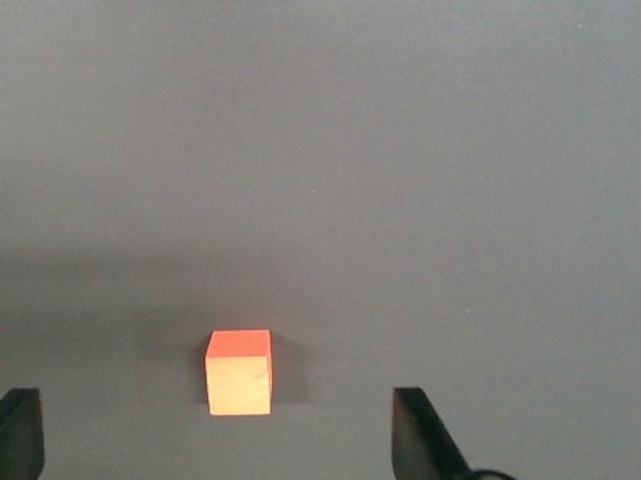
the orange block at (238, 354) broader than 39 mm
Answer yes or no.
Yes
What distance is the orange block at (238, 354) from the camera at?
0.587 m
